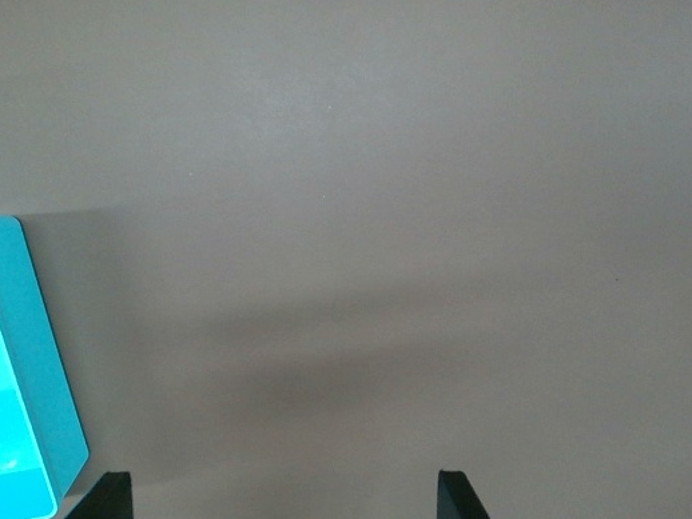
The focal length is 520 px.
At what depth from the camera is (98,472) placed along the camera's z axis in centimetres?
60.3

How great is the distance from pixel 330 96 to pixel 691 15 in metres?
0.38

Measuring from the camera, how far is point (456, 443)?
621 millimetres

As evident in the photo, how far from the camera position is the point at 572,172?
1.893 feet

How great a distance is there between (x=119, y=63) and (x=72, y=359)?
0.33m

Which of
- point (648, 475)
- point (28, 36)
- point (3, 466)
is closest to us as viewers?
point (28, 36)

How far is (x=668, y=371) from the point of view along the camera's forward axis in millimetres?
620

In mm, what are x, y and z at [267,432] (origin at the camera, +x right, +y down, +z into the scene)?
(-94, 208, 606)

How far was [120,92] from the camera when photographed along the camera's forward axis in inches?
21.16

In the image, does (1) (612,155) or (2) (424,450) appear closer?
(1) (612,155)

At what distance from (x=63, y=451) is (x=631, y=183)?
685 mm

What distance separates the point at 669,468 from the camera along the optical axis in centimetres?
64.1

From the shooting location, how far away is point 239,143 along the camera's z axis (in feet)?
1.81

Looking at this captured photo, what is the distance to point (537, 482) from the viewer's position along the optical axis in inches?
25.01

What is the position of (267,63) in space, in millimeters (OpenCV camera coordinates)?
(-82, -203, 542)

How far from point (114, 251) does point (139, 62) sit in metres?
0.20

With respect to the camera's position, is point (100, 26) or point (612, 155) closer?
point (100, 26)

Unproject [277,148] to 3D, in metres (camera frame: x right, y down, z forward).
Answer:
(-0.074, -0.118, 0.556)

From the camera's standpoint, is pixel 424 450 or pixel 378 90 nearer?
pixel 378 90

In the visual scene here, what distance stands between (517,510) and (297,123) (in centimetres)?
53.7

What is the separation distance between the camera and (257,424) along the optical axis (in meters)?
0.60

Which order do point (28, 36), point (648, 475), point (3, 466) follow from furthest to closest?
point (648, 475)
point (3, 466)
point (28, 36)
